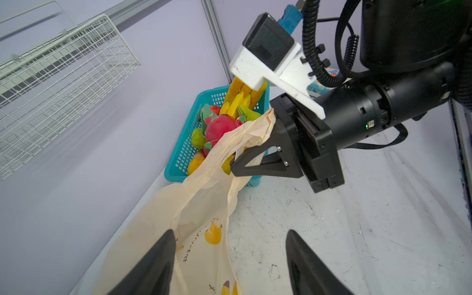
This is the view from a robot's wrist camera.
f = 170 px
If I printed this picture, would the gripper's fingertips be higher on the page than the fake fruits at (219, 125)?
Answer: No.
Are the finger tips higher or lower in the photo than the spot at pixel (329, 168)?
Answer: Lower.
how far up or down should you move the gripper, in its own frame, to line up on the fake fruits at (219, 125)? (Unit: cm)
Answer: Down 4.6 cm.
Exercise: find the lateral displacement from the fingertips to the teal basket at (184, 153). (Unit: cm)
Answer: Left 13.4 cm.
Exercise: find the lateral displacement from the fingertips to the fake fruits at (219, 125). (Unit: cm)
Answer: Left 2.4 cm.
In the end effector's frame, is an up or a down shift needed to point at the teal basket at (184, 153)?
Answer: Down.
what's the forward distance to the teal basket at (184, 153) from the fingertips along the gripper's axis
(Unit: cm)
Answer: 36.1 cm.
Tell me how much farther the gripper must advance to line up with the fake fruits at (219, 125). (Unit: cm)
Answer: 30.3 cm.
